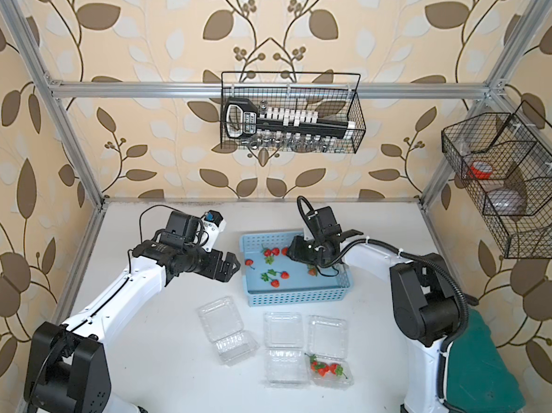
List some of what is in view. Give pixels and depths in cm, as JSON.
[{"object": "red tape roll", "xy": [479, 170], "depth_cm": 82.8}, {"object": "black white tool set", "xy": [261, 127], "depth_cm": 87.4}]
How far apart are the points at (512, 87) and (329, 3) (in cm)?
52.9
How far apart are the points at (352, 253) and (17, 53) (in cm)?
93.7
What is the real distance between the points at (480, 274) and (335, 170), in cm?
53.0
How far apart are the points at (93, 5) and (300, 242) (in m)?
0.768
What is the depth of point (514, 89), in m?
0.878
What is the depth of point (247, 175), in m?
1.200
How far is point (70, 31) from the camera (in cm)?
85.2
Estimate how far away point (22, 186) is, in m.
0.856
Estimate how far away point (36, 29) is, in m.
0.850
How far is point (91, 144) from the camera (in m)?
1.107
